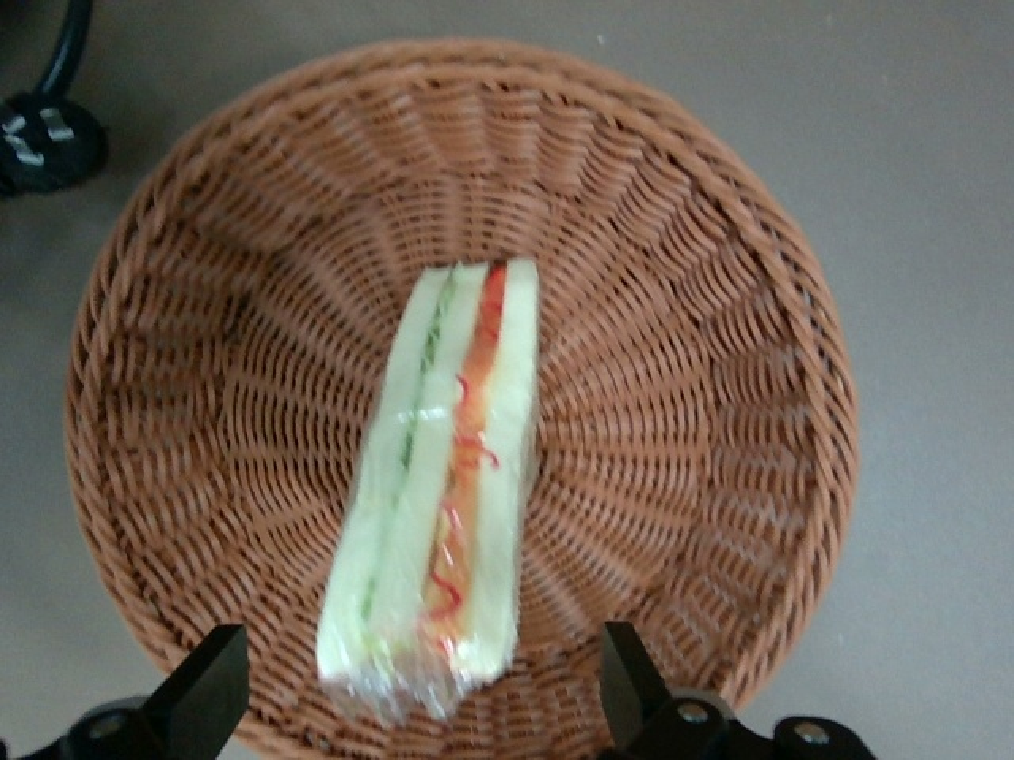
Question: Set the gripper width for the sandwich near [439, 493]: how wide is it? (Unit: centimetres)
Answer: 5 centimeters

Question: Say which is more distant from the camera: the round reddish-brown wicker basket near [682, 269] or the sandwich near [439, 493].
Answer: the round reddish-brown wicker basket

